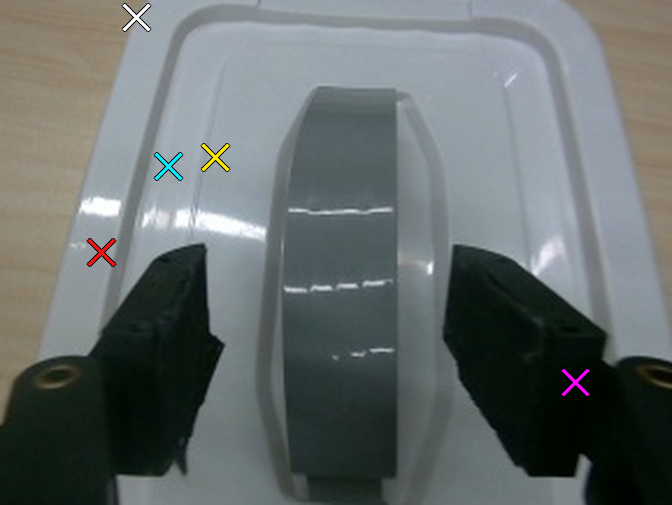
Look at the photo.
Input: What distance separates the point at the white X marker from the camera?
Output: approximately 0.191 m
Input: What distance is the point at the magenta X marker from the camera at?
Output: approximately 0.074 m
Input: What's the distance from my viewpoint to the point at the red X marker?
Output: approximately 0.153 m
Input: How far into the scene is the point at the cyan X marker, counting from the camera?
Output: approximately 0.168 m
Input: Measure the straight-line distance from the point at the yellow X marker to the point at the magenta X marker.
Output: approximately 0.133 m
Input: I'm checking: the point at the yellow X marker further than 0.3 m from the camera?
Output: no
